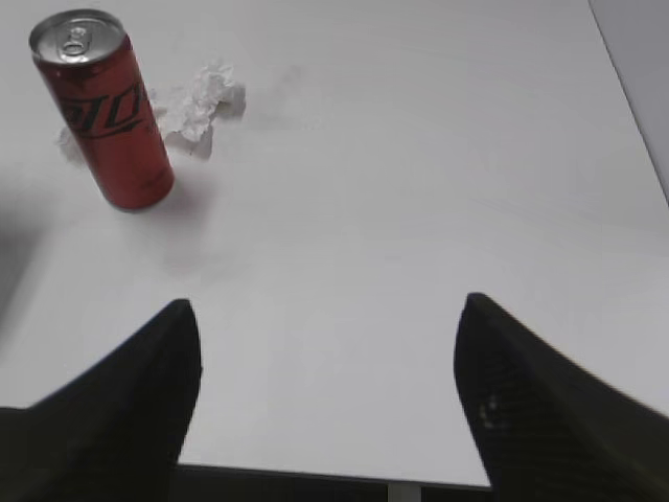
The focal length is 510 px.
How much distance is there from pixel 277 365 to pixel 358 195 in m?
0.159

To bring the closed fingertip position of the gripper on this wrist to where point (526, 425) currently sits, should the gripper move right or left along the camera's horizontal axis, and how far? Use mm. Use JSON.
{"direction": "right", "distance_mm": 33}

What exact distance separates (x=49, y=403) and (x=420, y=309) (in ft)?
1.016

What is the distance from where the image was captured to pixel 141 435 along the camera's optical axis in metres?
0.088

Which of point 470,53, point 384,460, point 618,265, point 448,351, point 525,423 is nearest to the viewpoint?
point 525,423

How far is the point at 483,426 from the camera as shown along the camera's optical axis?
0.347ft

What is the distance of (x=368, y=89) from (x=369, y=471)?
34.7cm

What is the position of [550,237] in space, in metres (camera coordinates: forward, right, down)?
(0.412, 0.171, 0.005)

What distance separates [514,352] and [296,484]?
0.839 ft

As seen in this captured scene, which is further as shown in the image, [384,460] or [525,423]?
[384,460]

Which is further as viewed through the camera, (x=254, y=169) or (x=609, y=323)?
(x=254, y=169)

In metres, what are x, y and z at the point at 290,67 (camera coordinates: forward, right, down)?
(0.518, -0.047, -0.165)

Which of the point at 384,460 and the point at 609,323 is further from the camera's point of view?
the point at 609,323

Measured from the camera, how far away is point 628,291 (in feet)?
1.269

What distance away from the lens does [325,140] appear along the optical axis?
1.515 ft

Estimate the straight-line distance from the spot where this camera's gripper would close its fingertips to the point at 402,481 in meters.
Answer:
0.221

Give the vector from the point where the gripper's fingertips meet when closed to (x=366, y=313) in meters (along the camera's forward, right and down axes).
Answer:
(0.243, 0.022, 0.032)

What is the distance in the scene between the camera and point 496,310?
10.9 centimetres

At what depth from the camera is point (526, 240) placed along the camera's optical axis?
0.410m

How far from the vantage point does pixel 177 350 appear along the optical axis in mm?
104

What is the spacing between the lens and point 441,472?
30.5 cm

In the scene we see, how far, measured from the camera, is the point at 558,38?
574 millimetres

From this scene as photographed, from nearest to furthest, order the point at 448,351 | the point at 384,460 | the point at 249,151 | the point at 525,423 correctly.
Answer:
the point at 525,423 < the point at 384,460 < the point at 448,351 < the point at 249,151

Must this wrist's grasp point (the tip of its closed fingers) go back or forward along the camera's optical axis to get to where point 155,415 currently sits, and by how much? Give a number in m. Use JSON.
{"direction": "back", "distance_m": 0.027}

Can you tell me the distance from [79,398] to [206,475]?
0.845ft

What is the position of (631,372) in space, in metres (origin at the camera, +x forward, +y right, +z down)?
(0.348, 0.199, 0.095)
